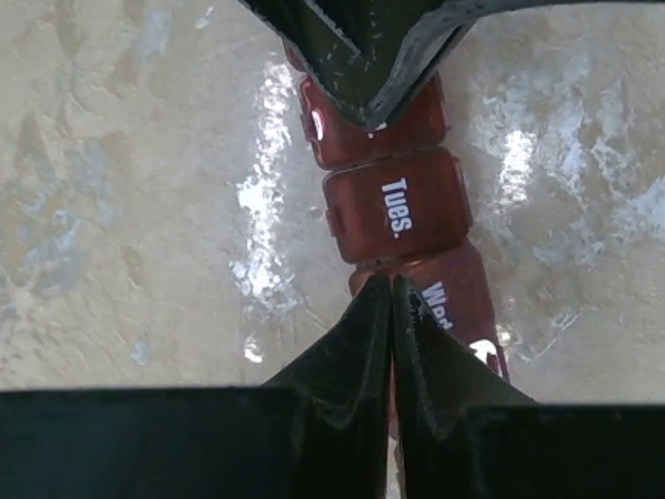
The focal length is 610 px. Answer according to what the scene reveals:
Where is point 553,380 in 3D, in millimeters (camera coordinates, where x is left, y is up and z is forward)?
(-74, -44, 197)

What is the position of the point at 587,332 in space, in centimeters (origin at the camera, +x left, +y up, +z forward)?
(-8.4, -2.7, 19.2)

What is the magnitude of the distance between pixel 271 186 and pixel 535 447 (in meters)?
0.174

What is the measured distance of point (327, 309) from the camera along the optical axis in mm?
206

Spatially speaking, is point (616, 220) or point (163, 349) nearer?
point (616, 220)

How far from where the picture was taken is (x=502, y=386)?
80mm

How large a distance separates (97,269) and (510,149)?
0.145 m

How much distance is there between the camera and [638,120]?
0.175 metres

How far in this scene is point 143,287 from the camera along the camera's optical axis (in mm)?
216

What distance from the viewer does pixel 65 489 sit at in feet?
0.109

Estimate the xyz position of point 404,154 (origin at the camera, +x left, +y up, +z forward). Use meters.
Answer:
(-0.021, 0.027, 0.169)

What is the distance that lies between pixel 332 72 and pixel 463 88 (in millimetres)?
65

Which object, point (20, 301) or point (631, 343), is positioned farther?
point (20, 301)

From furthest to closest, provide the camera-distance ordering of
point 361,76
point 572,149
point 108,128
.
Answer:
point 108,128 > point 572,149 > point 361,76

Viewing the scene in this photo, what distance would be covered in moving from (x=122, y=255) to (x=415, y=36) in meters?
0.157

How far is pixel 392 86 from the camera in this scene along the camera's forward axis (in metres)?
0.115

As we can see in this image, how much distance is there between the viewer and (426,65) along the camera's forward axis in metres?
0.106

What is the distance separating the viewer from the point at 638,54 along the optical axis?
17.1cm

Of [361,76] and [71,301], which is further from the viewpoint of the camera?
[71,301]

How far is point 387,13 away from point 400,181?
7.4 cm

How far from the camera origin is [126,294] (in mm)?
218

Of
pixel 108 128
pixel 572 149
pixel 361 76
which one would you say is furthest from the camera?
pixel 108 128

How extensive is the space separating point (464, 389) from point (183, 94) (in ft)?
0.500
